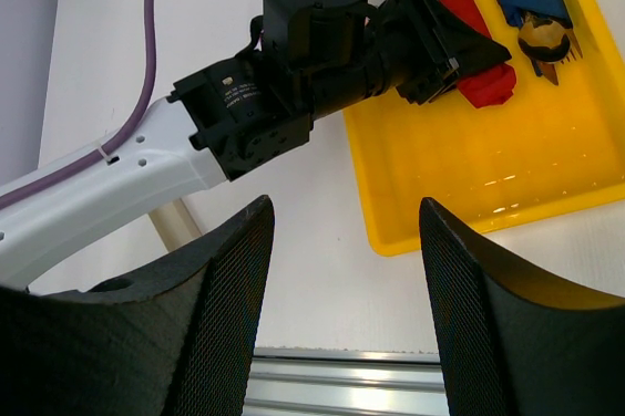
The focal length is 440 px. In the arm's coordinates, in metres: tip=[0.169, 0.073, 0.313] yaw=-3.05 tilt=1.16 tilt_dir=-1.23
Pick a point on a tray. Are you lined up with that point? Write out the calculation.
Tray: pixel (516, 191)
Going straight down, the gripper lands at: (502, 238)
Offset right in the image ~ 0.017 m
Offset up in the image ~ 0.043 m
Image right, in the arm's axes = (cos(yaw), sin(yaw)) = (cos(-3.05), sin(-3.05)) = (-0.996, -0.091)
Image up, in the arm's axes = (-sin(yaw), cos(yaw)) = (0.091, -0.996)
Move = offset right * image right + offset up * image up = 0.017 * (-0.996, -0.091) + 0.043 * (0.091, -0.996) = (-0.013, -0.044) m
Goal = tip + move = (0.169, 0.073) + (-0.013, -0.044) = (0.156, 0.029) m
Distance to move = sqrt((-0.013)**2 + (-0.044)**2) = 0.046 m
Lined up (within 0.02 m)? 0.046 >= 0.02, so no
